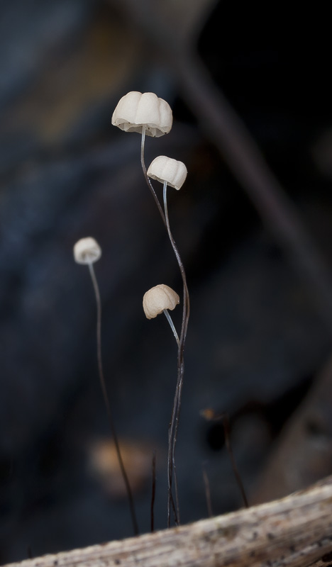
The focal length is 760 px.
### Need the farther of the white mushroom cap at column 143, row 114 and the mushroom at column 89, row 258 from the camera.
Comparing the white mushroom cap at column 143, row 114 with the mushroom at column 89, row 258, the object at greater depth is the mushroom.

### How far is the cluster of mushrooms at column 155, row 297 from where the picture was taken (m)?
The cluster of mushrooms at column 155, row 297 is at a depth of 0.085 m.

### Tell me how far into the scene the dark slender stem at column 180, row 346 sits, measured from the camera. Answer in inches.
The dark slender stem at column 180, row 346 has a depth from the camera of 3.4 in.

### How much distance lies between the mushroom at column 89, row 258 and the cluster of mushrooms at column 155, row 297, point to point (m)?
The distance separating the mushroom at column 89, row 258 and the cluster of mushrooms at column 155, row 297 is roughly 0.022 m.

